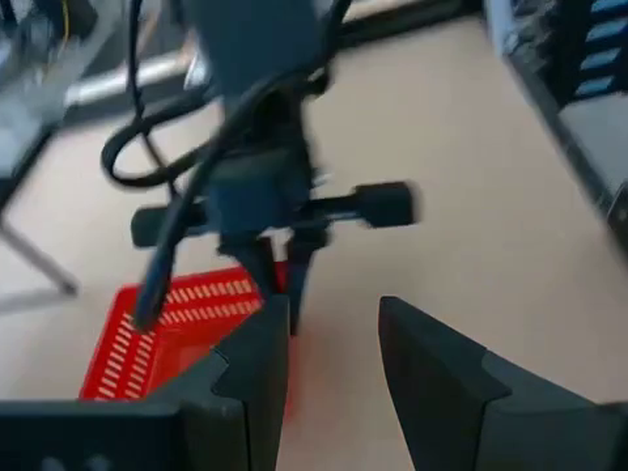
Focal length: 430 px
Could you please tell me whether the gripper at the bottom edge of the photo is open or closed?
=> It is open.
Which is the more faraway one, the basket @ (183, 343) or point (305, 220)?
=> The basket @ (183, 343) is farther.
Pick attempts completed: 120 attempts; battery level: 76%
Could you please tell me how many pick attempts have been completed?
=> 120 attempts
Can you tell how far point (420, 411) is from the camera? Use inches. No need to be exact.
=> Close to 3 inches.
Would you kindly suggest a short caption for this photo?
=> Robot arm at a red basket
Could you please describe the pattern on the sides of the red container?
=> Its sides have a grid of small openings arranged in rows.
